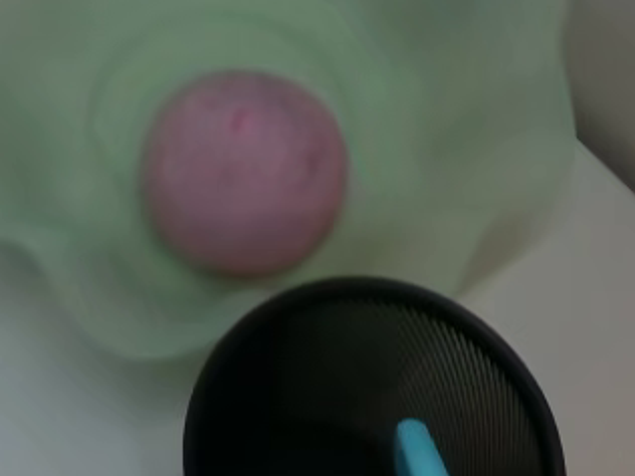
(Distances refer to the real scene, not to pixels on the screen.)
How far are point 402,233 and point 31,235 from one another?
12.6 cm

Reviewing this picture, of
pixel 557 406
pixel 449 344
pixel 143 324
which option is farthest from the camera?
pixel 557 406

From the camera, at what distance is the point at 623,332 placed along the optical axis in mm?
409

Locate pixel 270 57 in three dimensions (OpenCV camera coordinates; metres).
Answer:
(-0.017, -0.065, 0.436)

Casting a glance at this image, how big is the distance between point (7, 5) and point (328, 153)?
12.0cm

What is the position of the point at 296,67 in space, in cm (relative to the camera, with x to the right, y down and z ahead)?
(-0.7, -6.1, 43.6)

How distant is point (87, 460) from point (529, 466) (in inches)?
5.57

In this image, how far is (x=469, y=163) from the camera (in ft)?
1.32

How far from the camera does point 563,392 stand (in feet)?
1.30

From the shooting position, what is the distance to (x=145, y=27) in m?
0.43

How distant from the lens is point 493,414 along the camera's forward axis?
297 mm

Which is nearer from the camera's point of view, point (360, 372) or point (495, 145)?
point (360, 372)

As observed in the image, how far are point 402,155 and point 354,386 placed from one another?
11.1 centimetres

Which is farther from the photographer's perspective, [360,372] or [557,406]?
[557,406]

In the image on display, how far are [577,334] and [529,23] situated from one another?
10.3cm

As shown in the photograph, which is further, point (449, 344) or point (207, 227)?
point (207, 227)

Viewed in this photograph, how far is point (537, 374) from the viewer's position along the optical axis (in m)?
0.40

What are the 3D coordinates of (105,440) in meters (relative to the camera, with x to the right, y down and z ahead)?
(-0.064, 0.061, 0.367)

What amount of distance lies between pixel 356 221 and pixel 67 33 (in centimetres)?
12.2

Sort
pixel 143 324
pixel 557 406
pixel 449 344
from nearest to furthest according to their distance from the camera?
pixel 449 344 < pixel 143 324 < pixel 557 406

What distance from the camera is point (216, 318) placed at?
352 mm

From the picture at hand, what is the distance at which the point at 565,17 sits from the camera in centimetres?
40.7

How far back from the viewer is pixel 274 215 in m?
0.36
